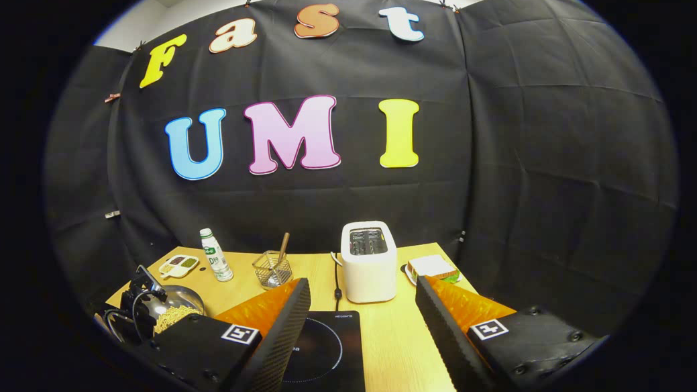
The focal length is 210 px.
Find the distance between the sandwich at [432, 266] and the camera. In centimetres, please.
49.2 centimetres.
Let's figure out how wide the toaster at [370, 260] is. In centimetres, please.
11.4 centimetres.
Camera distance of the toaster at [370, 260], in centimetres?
40.4 centimetres.
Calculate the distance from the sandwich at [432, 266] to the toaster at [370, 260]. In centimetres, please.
19.9 centimetres.
